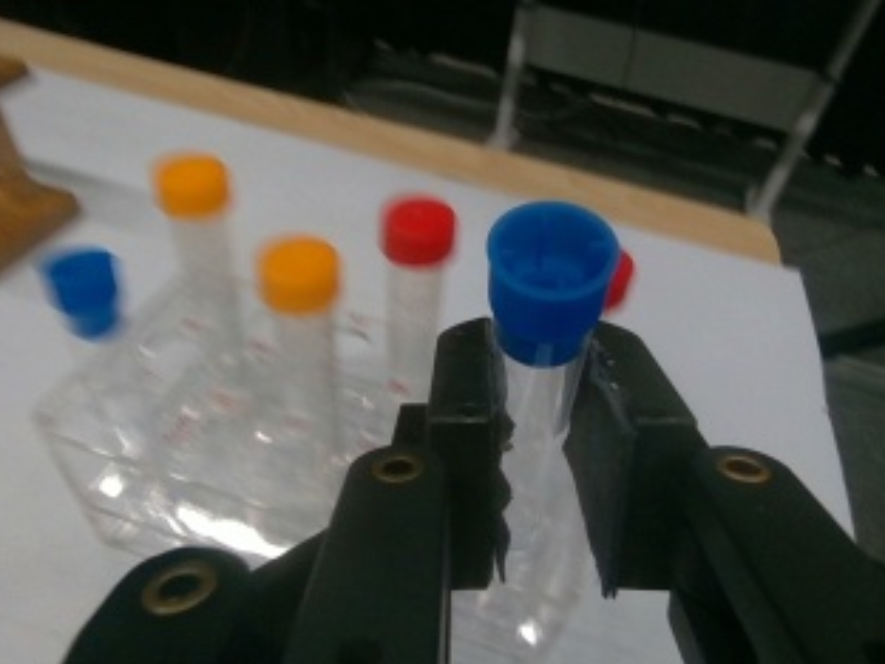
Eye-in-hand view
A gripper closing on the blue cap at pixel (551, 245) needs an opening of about 1.3 centimeters.
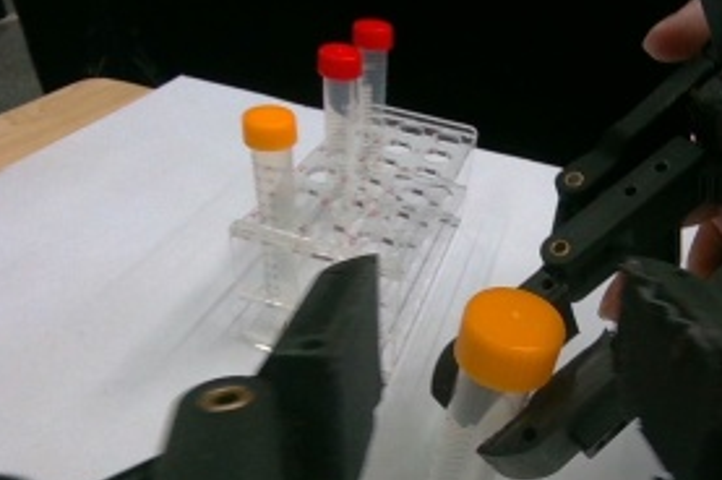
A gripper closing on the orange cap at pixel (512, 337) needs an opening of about 2.0 centimeters.
